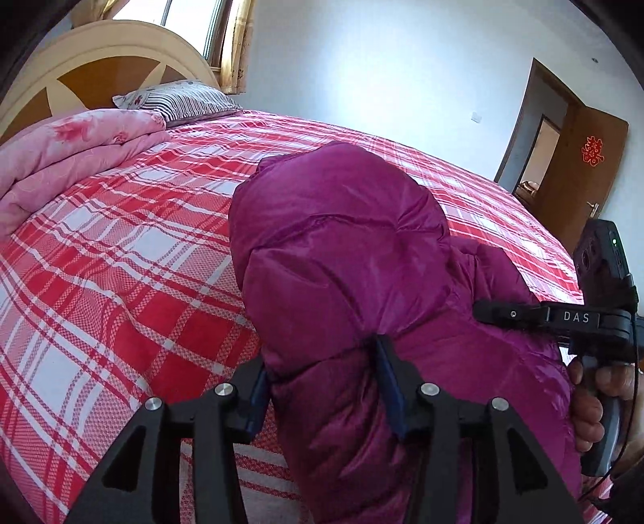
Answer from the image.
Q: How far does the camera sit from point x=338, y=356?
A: 10.8 centimeters.
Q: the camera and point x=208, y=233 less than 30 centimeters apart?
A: Yes.
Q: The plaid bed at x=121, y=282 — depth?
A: 15.1 centimeters.
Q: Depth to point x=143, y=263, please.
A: 17.3 centimeters.
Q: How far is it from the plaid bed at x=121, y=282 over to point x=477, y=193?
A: 92.9 centimeters.
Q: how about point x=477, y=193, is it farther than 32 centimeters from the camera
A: Yes.
